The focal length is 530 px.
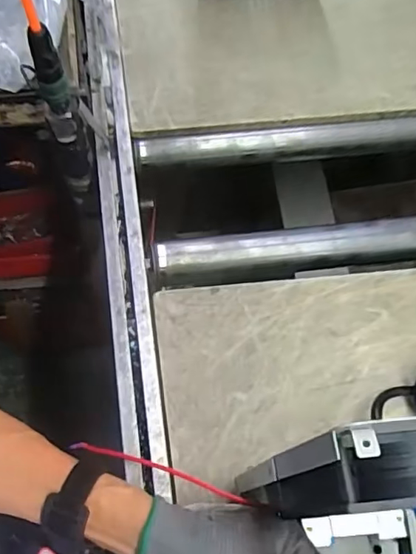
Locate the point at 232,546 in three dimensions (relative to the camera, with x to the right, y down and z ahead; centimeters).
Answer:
(1.7, 18.2, 33.7)

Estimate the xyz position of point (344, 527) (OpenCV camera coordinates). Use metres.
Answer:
(0.101, 0.187, 0.384)

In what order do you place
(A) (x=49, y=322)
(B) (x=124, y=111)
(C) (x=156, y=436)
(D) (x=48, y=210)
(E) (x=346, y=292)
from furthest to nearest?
(A) (x=49, y=322) → (D) (x=48, y=210) → (B) (x=124, y=111) → (E) (x=346, y=292) → (C) (x=156, y=436)

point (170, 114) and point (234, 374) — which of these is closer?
point (234, 374)

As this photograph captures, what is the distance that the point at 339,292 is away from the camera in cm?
55.9

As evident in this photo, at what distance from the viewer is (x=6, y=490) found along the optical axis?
1.160 ft

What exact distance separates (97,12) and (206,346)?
0.429 m

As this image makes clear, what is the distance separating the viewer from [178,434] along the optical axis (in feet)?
1.535

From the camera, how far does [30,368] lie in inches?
48.74

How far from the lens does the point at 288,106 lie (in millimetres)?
661

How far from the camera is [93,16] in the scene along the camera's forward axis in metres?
0.665

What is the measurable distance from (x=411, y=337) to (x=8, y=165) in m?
0.727

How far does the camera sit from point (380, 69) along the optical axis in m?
0.713

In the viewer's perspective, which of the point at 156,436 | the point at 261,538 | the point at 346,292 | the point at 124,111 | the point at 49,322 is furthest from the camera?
the point at 49,322

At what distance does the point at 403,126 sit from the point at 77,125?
1.282 feet

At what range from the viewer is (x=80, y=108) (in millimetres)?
552

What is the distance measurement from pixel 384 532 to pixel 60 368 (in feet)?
3.166

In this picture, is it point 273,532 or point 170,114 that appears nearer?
point 273,532

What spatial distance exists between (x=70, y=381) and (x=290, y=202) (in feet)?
2.108

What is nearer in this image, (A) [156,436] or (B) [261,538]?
(B) [261,538]

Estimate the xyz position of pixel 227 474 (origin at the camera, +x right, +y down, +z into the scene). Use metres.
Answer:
(0.018, 0.179, 0.460)

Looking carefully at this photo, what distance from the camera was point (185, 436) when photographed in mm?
468

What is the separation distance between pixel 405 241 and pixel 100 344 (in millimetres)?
757
